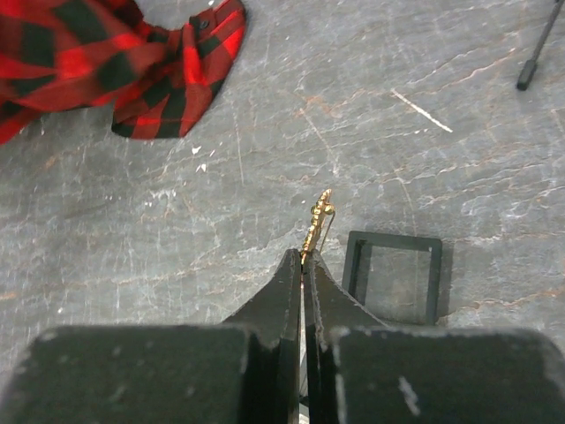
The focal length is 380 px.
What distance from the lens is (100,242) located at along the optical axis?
0.431 metres

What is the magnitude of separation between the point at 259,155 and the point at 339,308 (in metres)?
0.304

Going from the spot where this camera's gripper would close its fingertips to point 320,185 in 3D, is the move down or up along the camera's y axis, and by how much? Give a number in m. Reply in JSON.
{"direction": "up", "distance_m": 0.041}

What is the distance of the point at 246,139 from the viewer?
39.0cm

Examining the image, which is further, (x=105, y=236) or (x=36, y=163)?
(x=36, y=163)

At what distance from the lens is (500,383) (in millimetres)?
30

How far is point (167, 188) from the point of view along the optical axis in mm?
414

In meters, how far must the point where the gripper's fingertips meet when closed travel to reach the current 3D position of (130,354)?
0.118

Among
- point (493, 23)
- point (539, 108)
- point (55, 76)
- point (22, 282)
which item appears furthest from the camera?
point (22, 282)

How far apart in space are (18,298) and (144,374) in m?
0.523

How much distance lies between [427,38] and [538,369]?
14.64 inches

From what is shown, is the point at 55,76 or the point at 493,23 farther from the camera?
the point at 55,76

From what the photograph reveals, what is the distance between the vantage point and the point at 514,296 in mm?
254

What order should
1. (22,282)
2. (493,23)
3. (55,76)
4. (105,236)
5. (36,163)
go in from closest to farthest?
(493,23), (55,76), (105,236), (22,282), (36,163)

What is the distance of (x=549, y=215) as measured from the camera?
0.259m

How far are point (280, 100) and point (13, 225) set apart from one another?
0.379 metres

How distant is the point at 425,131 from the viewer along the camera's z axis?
0.315m

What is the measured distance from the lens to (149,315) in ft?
1.229

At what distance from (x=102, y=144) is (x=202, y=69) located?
16.2cm

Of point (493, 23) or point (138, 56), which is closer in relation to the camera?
point (493, 23)

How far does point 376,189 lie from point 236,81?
0.206 metres

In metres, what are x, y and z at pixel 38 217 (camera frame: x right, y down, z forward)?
(-0.299, 0.007, 0.486)

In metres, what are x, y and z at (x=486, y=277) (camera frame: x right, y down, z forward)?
(0.147, 0.047, 0.265)

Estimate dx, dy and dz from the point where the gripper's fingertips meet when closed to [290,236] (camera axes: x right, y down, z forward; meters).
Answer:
(-0.001, 0.004, 0.190)

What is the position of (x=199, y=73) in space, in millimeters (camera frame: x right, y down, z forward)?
(-88, -147, 412)

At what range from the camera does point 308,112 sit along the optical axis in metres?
0.369

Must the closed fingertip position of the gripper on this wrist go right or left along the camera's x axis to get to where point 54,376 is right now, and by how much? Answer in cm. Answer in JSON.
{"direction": "left", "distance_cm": 2.7}
